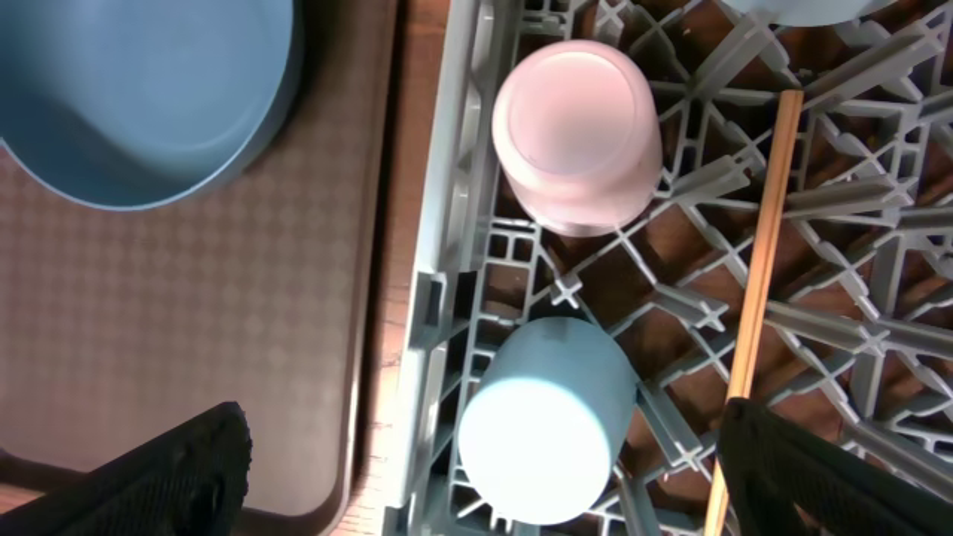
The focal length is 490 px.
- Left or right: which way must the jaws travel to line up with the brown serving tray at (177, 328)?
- The answer is left.
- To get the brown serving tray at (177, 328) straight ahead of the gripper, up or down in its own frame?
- Move the gripper down.
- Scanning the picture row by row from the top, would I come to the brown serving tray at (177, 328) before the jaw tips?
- Yes.
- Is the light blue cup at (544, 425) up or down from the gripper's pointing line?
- For pointing at the light blue cup at (544, 425), the required vertical shift in the end effector's frame is down.
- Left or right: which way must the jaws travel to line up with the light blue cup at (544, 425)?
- The answer is right.
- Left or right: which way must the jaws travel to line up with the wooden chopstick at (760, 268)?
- The answer is right.
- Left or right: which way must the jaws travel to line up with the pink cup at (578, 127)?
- The answer is right.
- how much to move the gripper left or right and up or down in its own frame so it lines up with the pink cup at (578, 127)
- To line the gripper up with the pink cup at (578, 127) in its own frame, it should move 3.7 cm right and 4.5 cm up.
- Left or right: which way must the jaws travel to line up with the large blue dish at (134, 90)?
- The answer is left.
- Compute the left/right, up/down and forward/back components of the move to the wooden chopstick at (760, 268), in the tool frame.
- It's 13.9 cm right, 2.7 cm down and 14.1 cm forward.
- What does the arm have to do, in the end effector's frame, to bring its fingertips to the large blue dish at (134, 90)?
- The fingertips will meet the large blue dish at (134, 90) after a gripper-frame move of 22.1 cm left, 4.6 cm up and 25.7 cm forward.
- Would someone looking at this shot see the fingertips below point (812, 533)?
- No.
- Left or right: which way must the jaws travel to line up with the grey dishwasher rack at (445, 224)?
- The answer is left.
